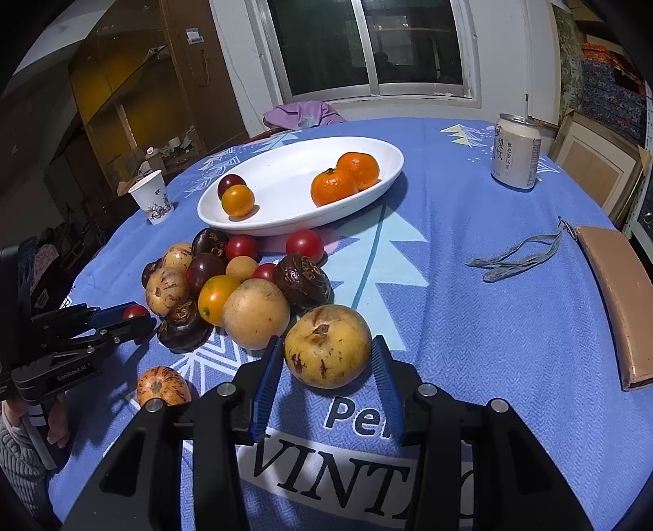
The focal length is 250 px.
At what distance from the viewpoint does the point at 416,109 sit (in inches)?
41.21

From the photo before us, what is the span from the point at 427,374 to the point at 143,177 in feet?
5.463

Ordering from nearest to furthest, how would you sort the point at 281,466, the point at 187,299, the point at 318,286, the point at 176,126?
the point at 281,466 < the point at 318,286 < the point at 187,299 < the point at 176,126

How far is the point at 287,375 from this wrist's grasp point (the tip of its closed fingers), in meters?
0.035

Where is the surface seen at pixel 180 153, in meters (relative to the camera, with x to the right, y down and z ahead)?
(-0.965, -0.818, 1.288)

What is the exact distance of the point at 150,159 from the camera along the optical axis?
3.326 ft

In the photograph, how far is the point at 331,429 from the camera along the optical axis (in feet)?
0.372

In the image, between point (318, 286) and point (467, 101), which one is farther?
point (467, 101)

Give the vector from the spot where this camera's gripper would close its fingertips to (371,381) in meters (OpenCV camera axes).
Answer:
(0.023, 0.019, -0.001)

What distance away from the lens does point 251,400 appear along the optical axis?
0.243 ft

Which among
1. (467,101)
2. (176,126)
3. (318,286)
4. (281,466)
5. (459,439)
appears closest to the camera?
(459,439)

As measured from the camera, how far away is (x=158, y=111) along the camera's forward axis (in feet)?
3.809

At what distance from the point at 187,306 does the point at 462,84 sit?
62.19 inches

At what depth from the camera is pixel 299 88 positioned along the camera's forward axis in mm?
1213

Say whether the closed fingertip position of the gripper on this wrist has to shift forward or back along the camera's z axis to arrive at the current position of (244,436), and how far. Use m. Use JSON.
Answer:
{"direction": "back", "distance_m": 0.066}

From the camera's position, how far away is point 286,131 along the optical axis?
1061 mm

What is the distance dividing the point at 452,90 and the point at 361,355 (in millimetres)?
1529

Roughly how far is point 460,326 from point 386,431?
0.077 meters

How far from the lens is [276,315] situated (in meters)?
0.147

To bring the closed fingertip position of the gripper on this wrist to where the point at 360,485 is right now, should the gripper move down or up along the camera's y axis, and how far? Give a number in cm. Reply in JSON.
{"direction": "down", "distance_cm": 6.0}

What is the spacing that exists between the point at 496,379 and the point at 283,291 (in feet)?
0.453

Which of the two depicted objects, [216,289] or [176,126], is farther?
[176,126]

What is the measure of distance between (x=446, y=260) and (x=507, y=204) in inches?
5.16

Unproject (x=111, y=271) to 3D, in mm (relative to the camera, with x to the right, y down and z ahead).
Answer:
(-346, -11, 290)

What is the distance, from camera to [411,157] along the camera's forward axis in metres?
0.332

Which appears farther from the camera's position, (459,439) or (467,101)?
(467,101)

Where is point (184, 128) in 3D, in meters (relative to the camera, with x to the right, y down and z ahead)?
(-0.969, -1.010, 1.264)
